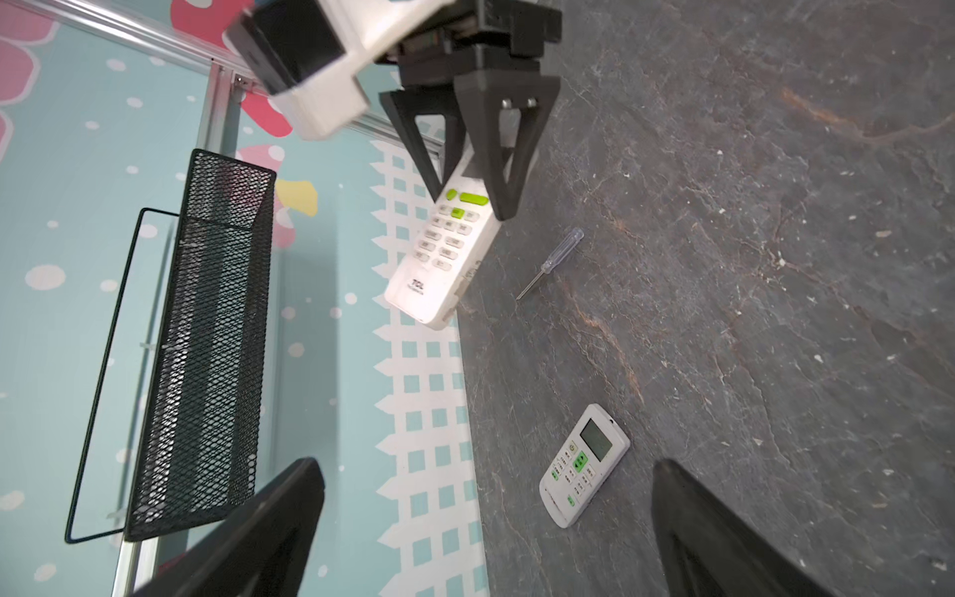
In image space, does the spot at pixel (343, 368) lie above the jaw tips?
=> yes
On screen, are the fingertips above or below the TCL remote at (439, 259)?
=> below
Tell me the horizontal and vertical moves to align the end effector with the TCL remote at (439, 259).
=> 2.6 cm left, 0.6 cm up
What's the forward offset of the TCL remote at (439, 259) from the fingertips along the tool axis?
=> roughly 14.1 cm
